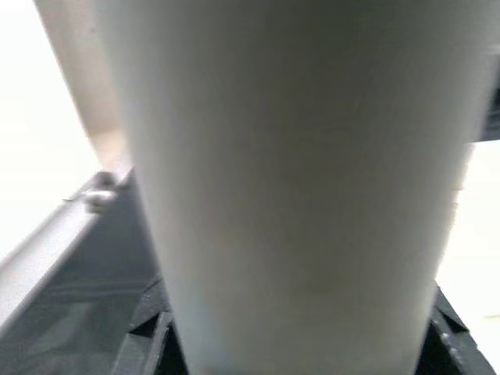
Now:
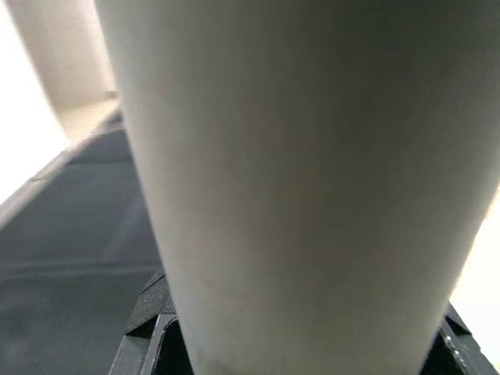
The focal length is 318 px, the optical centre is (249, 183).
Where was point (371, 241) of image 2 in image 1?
out of view
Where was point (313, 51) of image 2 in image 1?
out of view
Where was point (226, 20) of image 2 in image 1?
out of view
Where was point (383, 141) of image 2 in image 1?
out of view
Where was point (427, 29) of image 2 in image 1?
out of view
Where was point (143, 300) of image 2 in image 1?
on the gripper
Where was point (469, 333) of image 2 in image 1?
on the gripper
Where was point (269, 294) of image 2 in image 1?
out of view
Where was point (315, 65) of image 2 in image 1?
out of view
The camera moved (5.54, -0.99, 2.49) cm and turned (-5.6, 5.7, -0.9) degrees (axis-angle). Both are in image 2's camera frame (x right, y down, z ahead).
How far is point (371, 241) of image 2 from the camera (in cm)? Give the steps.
Match in image 1: out of view, so can't triangulate
Depth by eye ≈ 5.0 cm
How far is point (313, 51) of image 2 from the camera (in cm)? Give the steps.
Match in image 1: out of view, so can't triangulate
Depth by eye ≈ 4.3 cm
